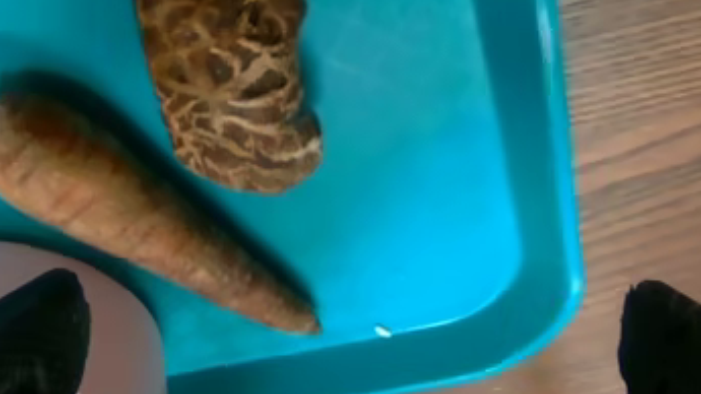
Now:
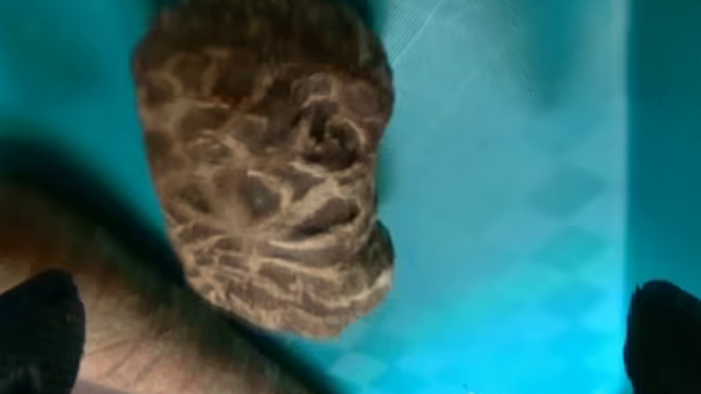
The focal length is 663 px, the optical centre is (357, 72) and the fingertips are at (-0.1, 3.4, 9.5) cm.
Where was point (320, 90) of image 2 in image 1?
out of view
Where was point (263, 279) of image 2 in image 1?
[226, 140]
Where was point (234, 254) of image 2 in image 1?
[205, 116]
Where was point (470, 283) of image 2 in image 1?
[382, 165]
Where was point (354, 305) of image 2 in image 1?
[293, 162]
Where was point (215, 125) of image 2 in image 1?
[187, 16]
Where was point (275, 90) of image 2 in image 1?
out of view
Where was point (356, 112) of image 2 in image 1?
[278, 8]
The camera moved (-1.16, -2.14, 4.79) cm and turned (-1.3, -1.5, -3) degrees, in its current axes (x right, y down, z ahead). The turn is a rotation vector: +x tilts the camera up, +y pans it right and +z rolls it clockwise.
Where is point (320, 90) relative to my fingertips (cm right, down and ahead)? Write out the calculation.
Match in image 1: out of view, so can't triangulate
Depth by eye: about 8.2 cm
Right of the camera = (x - centre x) * depth / focal length = (320 - 357) * 8.2 / 663 = -0.5 cm
Down from the camera = (y - centre y) * depth / focal length = (90 - 72) * 8.2 / 663 = 0.2 cm
From the fingertips = (right, down, depth) - fingertips = (-0.5, 0.2, 8.2) - (-0.1, 3.4, 9.5) = (-0.4, -3.2, -1.3) cm
If I closed now, would that point be between the fingertips? no
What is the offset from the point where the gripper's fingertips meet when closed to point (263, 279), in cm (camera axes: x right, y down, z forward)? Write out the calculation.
Match in image 1: (226, 140)
Lens distortion: small
Without the rotation = (226, 140) rotated by (1.3, 1.5, 3) degrees = (241, 118)
Parallax in y = 118 - 279 = -161 px
Pixels from centre = 118 - 72 = 46 px
Depth = (focal length * move down - pixels from centre * move ahead) / parallax = (663 * (-2.14) - 46 * 4.79) / (-161) = (-1418.82 - 220.34) / (-161) = -1639.16 / (-161) = 10.2 cm
Right of the camera = (x - centre x) * depth / focal length = (263 - 357) * 10.2 / 663 = -1.4 cm
Down from the camera = (y - centre y) * depth / focal length = (279 - 72) * 10.2 / 663 = 3.2 cm
From the fingertips = (right, down, depth) - fingertips = (-1.4, 3.2, 10.2) - (-0.1, 3.4, 9.5) = (-1.3, -0.2, 0.7) cm
If I closed now, would that point be between the fingertips? maybe
